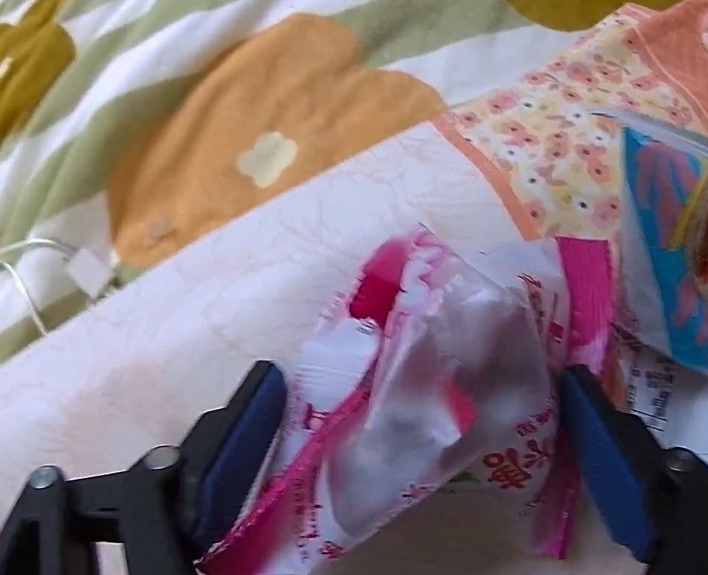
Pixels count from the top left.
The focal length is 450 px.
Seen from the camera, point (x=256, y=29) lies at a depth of 0.380 metres.
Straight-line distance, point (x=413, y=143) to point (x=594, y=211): 0.071 metres.
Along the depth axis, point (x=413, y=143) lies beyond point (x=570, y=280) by 0.027 metres.
